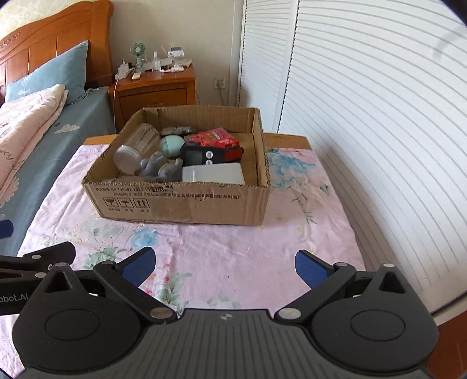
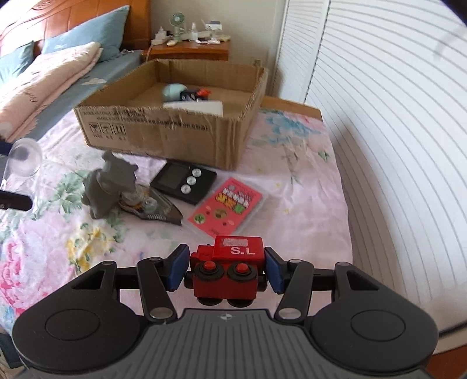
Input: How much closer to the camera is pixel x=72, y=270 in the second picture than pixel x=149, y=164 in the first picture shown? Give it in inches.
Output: 5.0
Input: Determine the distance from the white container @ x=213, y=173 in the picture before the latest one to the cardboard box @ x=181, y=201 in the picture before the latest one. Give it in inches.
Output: 2.4
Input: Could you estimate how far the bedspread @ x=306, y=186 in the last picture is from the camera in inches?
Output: 10.3
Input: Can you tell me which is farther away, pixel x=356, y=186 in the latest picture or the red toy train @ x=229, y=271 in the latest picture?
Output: pixel x=356, y=186 in the latest picture
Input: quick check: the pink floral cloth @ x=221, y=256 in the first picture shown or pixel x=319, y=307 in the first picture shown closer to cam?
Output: pixel x=319, y=307 in the first picture shown
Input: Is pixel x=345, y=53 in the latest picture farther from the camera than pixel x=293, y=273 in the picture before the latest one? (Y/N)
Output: Y
